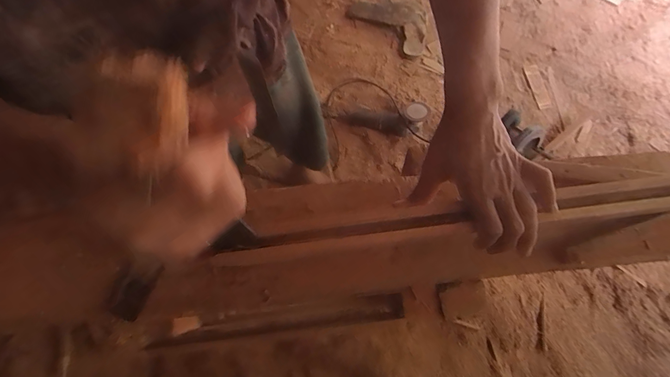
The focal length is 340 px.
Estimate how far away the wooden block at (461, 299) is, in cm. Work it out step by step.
Endpoints: (438, 299), (486, 299)
Physical span ≈ 6.8 cm
Span in the image = 486 − 438 = 48 px
Depth = focal length × physical span / span in the image = 340 × 6.8 / 48 = 48.2 cm
